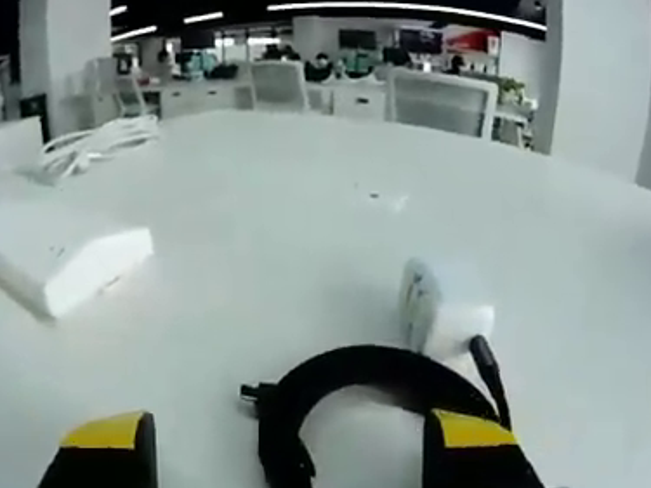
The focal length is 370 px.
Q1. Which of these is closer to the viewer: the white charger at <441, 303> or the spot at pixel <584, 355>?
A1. the white charger at <441, 303>

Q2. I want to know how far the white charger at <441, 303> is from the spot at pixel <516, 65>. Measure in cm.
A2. around 603.9 cm

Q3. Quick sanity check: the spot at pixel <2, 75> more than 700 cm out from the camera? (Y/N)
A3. N

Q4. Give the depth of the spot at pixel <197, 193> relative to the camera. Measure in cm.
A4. around 36.4 cm

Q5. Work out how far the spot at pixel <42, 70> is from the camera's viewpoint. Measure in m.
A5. around 2.911 m

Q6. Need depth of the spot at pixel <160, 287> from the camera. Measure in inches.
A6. around 8.4 in

